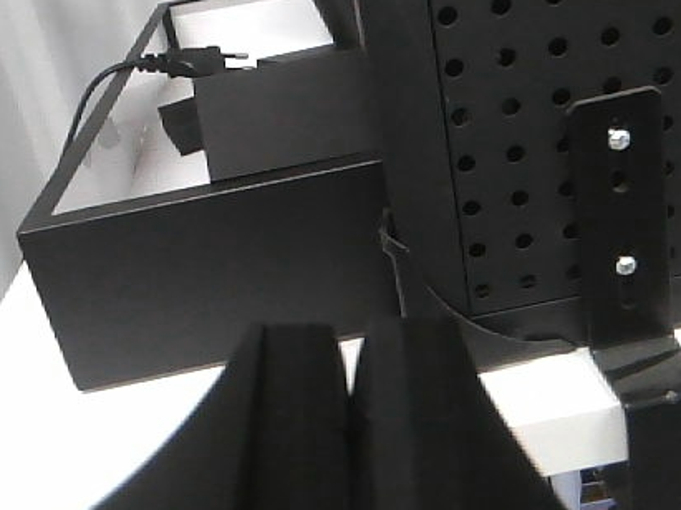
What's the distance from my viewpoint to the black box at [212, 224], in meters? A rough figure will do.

0.30 m

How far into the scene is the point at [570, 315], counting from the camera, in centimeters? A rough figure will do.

29 cm

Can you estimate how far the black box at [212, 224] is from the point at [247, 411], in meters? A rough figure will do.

0.21 m

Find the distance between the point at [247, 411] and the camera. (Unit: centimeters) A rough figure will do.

9 cm

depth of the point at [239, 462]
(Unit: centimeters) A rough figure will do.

8 cm

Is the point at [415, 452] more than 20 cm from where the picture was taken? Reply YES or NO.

NO

